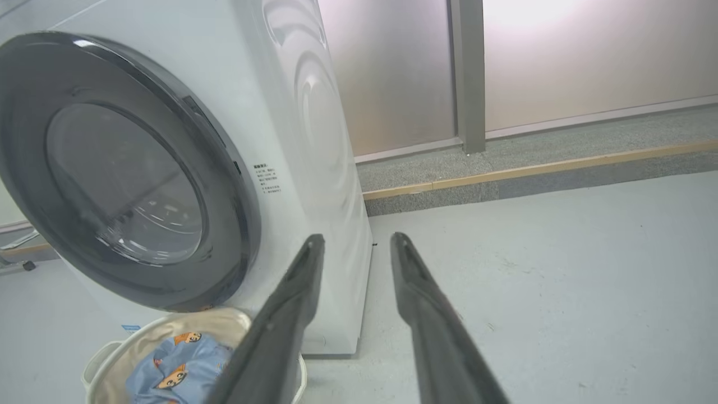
Query: How far off is the surface at (528, 99) from whoever took this picture?
1: 48 inches 2: 32 inches
Result: 1: 48 inches
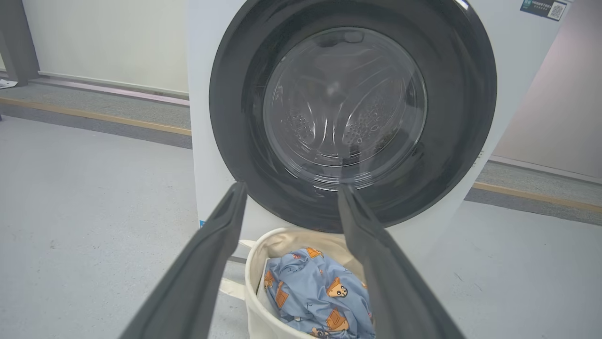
Query: How far off is the surface at (543, 226) from whoever took this picture?
1: 43 inches 2: 104 inches 3: 67 inches
Result: 1: 43 inches
